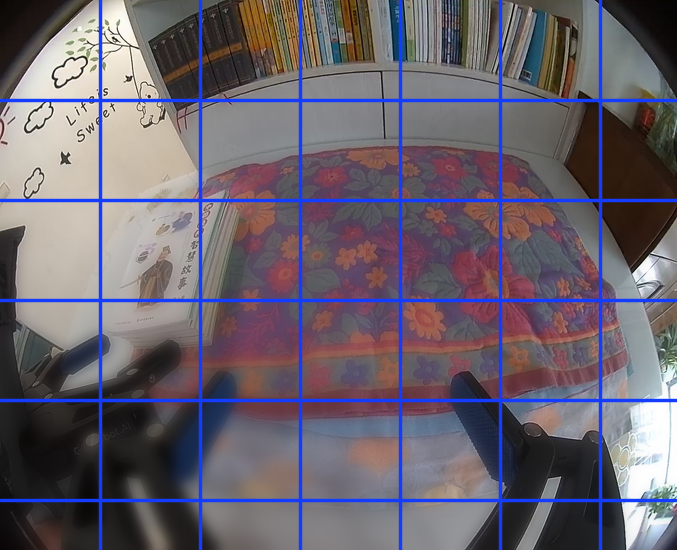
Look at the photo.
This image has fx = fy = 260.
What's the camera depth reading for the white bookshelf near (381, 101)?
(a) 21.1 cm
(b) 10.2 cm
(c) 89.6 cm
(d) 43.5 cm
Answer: d
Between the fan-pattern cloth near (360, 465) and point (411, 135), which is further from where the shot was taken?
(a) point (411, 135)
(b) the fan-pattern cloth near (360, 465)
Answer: a
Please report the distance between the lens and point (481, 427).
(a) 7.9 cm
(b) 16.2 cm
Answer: a
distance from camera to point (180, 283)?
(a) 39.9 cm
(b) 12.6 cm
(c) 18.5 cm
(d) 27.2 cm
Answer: d
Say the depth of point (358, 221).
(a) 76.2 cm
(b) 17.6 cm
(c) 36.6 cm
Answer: c
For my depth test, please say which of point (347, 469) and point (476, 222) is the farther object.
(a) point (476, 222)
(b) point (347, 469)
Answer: a
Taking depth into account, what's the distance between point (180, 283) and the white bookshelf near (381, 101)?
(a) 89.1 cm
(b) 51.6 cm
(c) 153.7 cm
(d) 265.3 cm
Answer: b
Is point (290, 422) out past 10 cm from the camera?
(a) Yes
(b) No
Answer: a
